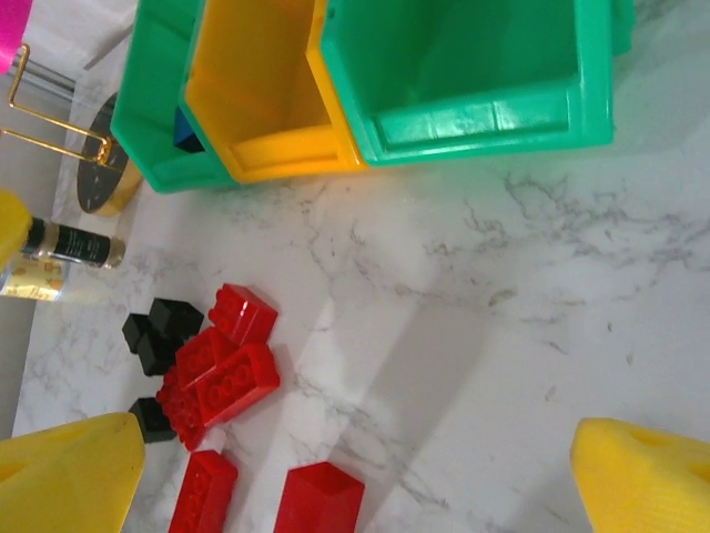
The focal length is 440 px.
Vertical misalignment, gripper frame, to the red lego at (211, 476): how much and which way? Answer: Down: 17.6 centimeters.
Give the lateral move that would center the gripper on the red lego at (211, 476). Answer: Left: 9.9 centimeters.
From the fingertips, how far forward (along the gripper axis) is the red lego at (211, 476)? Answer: 13.6 centimeters.
